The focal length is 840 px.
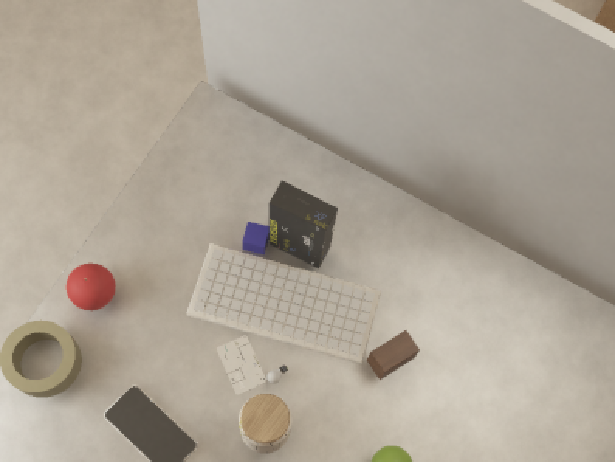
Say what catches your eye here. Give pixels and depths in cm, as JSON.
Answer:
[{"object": "cube", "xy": [256, 237], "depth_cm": 142.1}]

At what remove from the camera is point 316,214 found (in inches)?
50.60

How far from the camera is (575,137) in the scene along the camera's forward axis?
116.2cm

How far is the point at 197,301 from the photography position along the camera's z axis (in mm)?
1399

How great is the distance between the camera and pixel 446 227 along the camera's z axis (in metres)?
1.485

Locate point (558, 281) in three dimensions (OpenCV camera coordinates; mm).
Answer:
(440, 88, 1457)

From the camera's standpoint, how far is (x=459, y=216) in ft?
5.085

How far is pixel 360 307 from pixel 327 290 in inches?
2.44

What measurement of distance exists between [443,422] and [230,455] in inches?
13.77

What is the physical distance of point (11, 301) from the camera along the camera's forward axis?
6.737 feet

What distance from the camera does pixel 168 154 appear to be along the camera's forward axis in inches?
59.49

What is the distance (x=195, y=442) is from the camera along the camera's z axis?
1.326 m

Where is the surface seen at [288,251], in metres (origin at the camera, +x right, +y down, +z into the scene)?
(-0.031, 0.036, 1.444)
